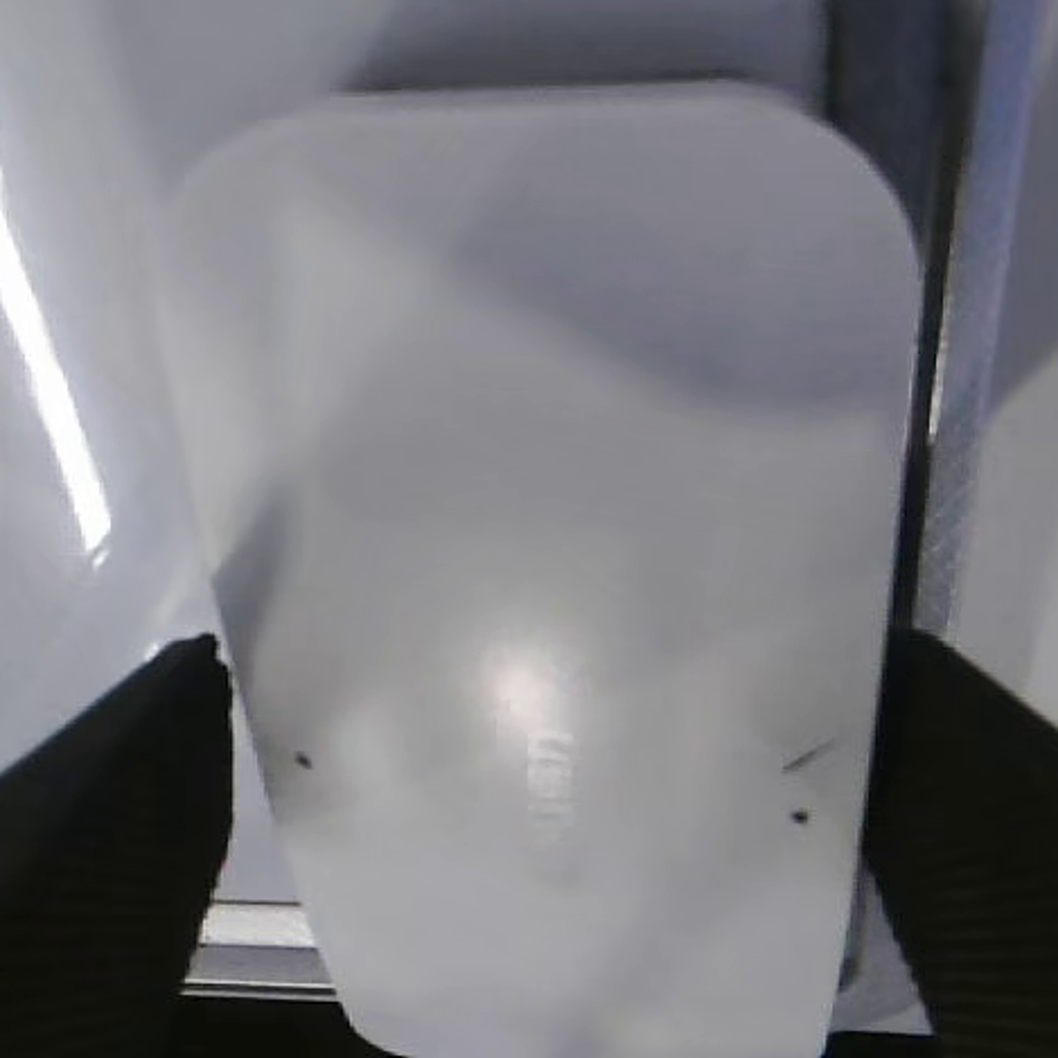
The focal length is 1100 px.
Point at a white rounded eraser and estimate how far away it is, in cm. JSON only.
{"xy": [547, 429], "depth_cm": 9.9}
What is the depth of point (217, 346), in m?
0.100
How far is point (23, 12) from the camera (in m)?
0.115
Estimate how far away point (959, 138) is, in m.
0.112
